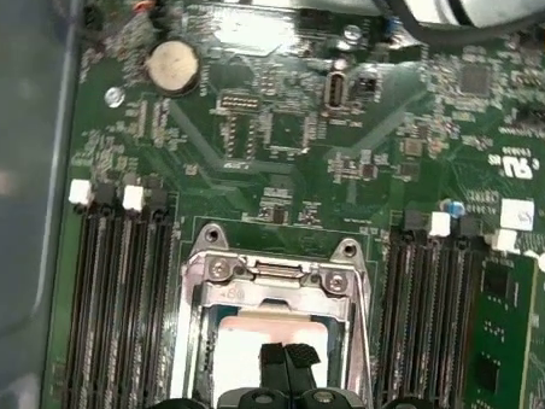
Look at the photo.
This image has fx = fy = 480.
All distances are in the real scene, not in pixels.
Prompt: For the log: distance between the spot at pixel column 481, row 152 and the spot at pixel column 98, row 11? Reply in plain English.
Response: Looks like 16.6 cm.

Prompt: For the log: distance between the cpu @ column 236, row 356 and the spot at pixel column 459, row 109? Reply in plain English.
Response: Looks like 13.3 cm.

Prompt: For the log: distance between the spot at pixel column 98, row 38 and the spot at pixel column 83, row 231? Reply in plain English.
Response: Looks like 7.6 cm.

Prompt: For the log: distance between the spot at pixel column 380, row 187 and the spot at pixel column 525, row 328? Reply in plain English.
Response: Looks like 7.1 cm.

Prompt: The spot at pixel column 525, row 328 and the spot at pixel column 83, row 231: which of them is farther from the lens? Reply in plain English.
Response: Probably the spot at pixel column 83, row 231.

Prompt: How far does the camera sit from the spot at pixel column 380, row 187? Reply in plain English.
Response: About 19.6 cm from the camera.

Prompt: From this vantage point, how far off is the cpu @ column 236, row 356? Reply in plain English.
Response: The depth is 18.7 cm.

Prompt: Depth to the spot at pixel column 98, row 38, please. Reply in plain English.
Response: Close to 17.8 cm.

